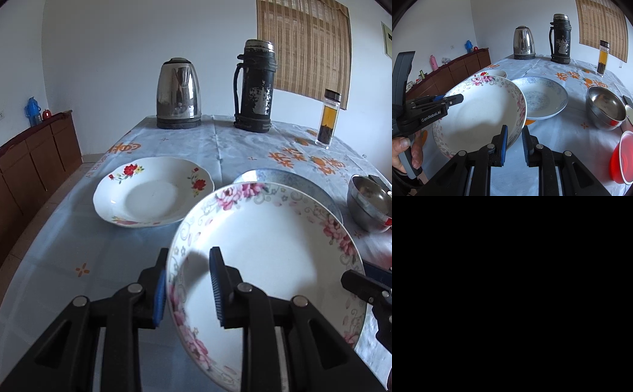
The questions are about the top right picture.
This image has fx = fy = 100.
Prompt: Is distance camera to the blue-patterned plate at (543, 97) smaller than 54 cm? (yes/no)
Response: yes

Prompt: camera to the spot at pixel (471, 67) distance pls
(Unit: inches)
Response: The depth is 78.2 in.

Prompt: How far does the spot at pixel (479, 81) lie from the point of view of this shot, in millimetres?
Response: Around 198 mm.

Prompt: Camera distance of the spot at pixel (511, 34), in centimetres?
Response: 175.9 cm or so.

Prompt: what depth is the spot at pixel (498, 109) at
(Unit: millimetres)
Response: Roughly 175 mm.

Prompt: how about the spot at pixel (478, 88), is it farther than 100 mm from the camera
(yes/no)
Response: yes

